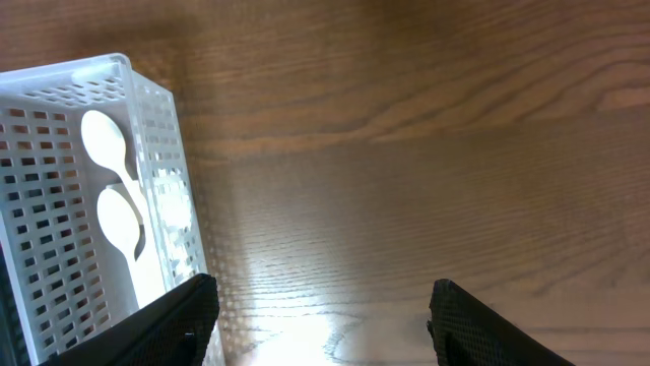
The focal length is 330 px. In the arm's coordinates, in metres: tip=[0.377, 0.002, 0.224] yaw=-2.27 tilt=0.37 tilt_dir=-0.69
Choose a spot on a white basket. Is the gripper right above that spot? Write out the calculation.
White basket: at (66, 267)
Where the gripper would land: (323, 203)
Error right in the image: about -0.232 m
Error up in the image: about -0.057 m
Image right, in the arm's axes = (cos(yaw), sin(yaw)) = (cos(-2.27), sin(-2.27)) = (-0.644, -0.765)
Image up, in the arm's axes = (-sin(yaw), cos(yaw)) = (0.765, -0.644)
Move = error right * image right + error up * image up = -0.232 * (-0.644, -0.765) + (-0.057) * (0.765, -0.644) = (0.106, 0.214) m
Goal = tip + move = (0.377, 0.002) + (0.106, 0.214) = (0.483, 0.216) m
Length of the move = sqrt(0.106^2 + 0.214^2) = 0.239 m
Lined up (within 0.02 m)? 0.239 >= 0.02, so no
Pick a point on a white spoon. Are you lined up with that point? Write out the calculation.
White spoon: at (103, 136)
Where the gripper would land: (323, 203)
Error right in the image: about -0.215 m
Error up in the image: about 0.065 m
Image right, in the arm's axes = (cos(yaw), sin(yaw)) = (cos(-2.27), sin(-2.27)) = (-0.644, -0.765)
Image up, in the arm's axes = (-sin(yaw), cos(yaw)) = (0.765, -0.644)
Move = error right * image right + error up * image up = -0.215 * (-0.644, -0.765) + 0.065 * (0.765, -0.644) = (0.188, 0.123) m
Goal = tip + move = (0.377, 0.002) + (0.188, 0.123) = (0.565, 0.125) m
Length of the move = sqrt(0.188^2 + 0.123^2) = 0.225 m
Lined up (within 0.02 m)? 0.225 >= 0.02, so no
